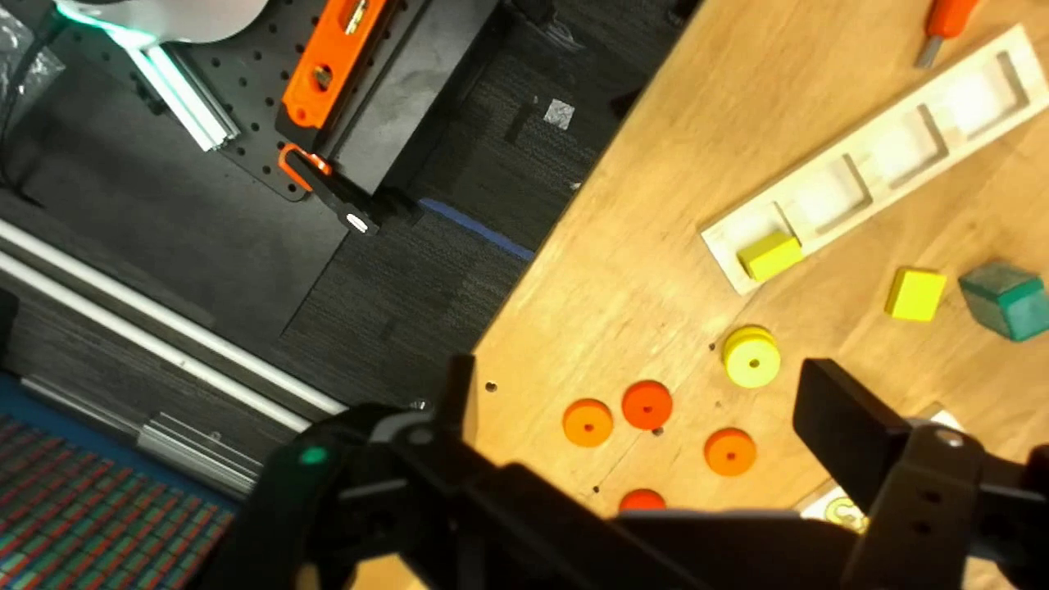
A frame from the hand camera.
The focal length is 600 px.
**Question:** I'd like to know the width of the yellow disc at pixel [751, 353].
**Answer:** 3.6 cm

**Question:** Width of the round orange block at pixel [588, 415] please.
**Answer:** 3.8 cm

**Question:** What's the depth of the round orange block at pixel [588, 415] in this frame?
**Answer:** 45.0 cm

